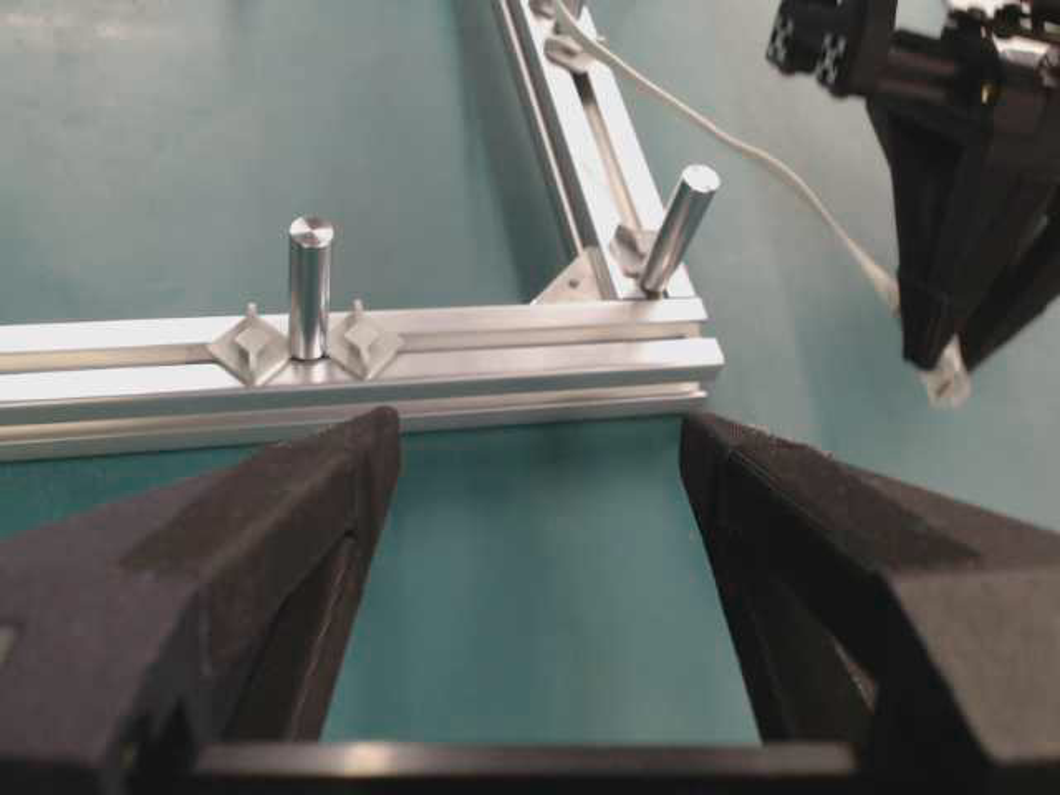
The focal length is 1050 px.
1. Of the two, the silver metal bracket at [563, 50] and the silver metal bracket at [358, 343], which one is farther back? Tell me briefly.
I think the silver metal bracket at [563, 50].
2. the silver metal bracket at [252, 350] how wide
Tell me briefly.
I'd say 0.8 in.
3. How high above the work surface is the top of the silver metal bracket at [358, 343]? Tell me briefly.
It reaches 1.4 in.
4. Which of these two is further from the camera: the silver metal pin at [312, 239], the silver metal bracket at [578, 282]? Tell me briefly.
Farther: the silver metal bracket
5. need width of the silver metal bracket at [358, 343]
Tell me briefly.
roughly 0.9 in
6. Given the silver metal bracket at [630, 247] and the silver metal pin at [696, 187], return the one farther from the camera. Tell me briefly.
The silver metal bracket is farther.
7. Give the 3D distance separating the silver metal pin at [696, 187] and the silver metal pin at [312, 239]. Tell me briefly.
roughly 5.0 in
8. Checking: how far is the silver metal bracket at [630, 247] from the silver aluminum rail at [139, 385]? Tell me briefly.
7.2 in
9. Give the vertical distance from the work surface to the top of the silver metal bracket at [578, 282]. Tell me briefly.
Its top is 1.0 in up.
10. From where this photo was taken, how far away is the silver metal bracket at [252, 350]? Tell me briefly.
Its depth is about 13.0 in.
